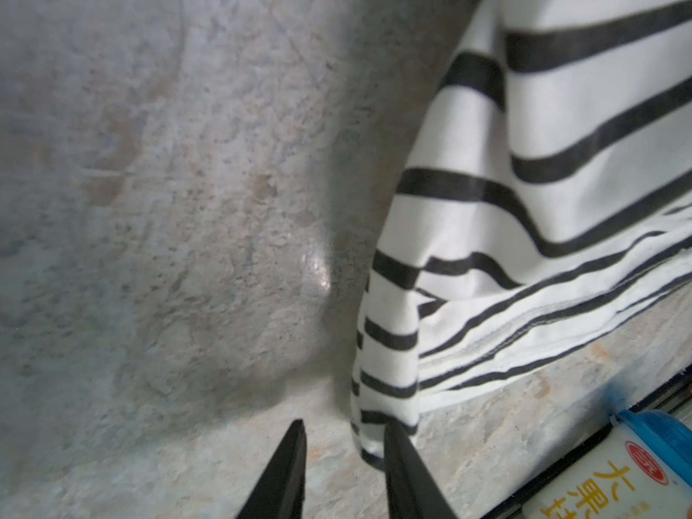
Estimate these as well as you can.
- Identify the one closer to the camera: the spot at pixel (619,380) or the spot at pixel (171,325).
- the spot at pixel (171,325)
- Which one is deeper in the image, the spot at pixel (336,361) or the spot at pixel (652,303)?
- the spot at pixel (652,303)
- What's the depth of the spot at pixel (263,488) in this frame? Roughly is fine.
- about 6 cm
